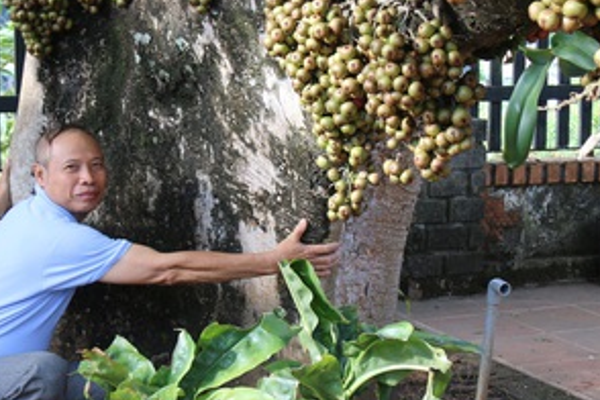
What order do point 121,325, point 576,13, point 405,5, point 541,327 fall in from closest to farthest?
point 576,13 → point 405,5 → point 121,325 → point 541,327

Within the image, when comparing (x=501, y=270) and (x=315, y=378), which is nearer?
(x=315, y=378)

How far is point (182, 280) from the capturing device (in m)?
3.67

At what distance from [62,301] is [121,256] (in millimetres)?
329

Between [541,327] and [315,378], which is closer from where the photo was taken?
[315,378]

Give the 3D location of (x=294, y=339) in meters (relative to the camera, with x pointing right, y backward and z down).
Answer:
(-0.02, -3.77, 0.41)

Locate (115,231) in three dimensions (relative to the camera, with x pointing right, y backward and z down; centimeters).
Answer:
(-63, -430, 11)

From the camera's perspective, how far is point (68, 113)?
4.38 metres

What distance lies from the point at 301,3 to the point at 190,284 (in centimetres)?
131

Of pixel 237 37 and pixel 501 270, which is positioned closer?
pixel 237 37

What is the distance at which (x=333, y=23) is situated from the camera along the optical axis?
3024mm

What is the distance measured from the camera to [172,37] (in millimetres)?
3875

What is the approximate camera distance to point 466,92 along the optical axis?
2.93 metres

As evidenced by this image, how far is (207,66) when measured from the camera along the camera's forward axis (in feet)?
12.3

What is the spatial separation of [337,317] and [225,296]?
2.56 ft

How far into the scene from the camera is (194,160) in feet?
12.9

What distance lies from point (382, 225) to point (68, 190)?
0.97 m

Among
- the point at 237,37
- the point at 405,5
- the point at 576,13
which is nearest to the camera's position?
the point at 576,13

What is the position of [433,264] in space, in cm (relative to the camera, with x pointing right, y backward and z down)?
(75, -730, 36)

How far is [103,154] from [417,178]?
46.7 inches

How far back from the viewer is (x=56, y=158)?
3.86 metres

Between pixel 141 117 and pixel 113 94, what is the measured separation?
0.53ft

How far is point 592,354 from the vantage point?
6222 millimetres
